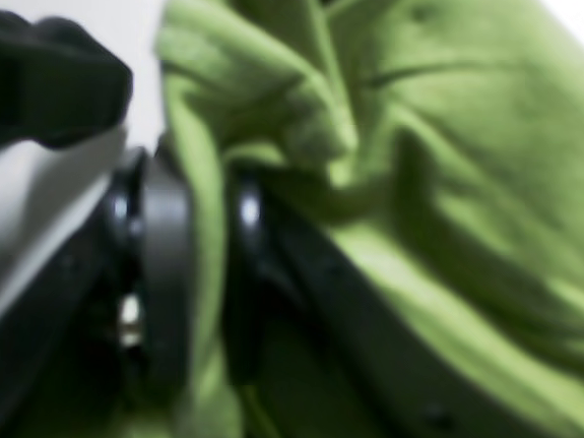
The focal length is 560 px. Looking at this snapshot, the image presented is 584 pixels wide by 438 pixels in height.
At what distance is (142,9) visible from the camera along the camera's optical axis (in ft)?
0.74

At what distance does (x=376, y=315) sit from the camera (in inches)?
3.00

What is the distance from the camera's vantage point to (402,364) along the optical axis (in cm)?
6.7

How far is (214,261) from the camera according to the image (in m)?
0.10

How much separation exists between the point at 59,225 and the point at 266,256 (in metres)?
0.14

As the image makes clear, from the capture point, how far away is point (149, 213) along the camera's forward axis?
9.3 centimetres

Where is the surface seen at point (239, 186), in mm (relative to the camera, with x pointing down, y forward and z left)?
(-6, 102, 10)

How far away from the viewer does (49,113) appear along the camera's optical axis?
0.515ft

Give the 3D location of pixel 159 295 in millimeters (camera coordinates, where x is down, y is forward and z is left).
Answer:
(13, 93, 23)

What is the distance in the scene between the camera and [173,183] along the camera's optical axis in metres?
0.10

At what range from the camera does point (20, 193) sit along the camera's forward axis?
0.21 meters

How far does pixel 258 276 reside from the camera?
0.306 ft

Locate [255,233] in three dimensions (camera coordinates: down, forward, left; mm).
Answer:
(3, 97, 7)
